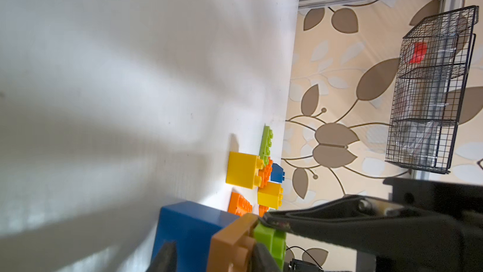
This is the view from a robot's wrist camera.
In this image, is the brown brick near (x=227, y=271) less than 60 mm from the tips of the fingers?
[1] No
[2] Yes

2

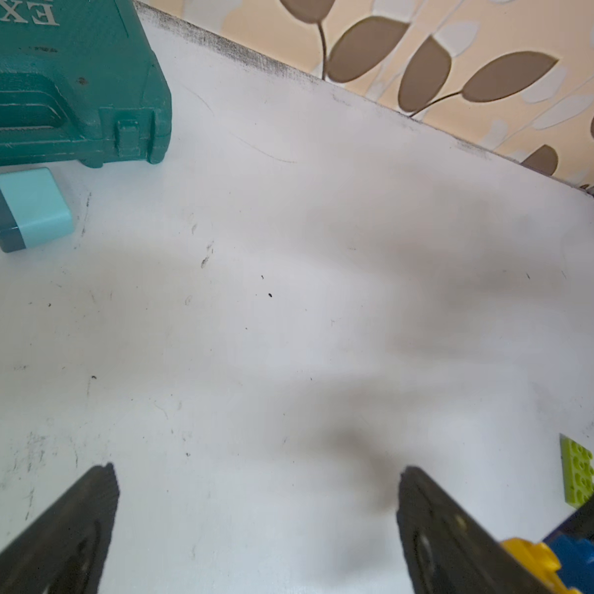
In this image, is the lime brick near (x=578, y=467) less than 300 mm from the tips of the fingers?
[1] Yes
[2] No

2

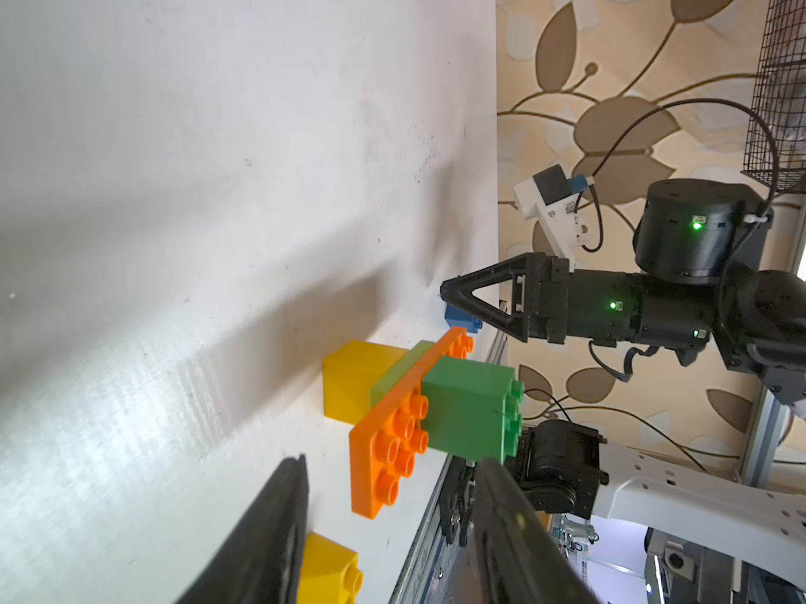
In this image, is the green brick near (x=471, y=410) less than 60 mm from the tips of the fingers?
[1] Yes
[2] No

2

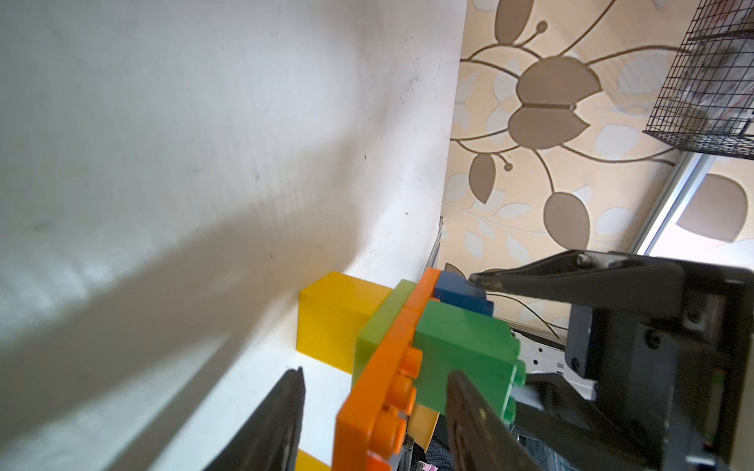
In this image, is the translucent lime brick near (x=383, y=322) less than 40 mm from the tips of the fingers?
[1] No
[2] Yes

2

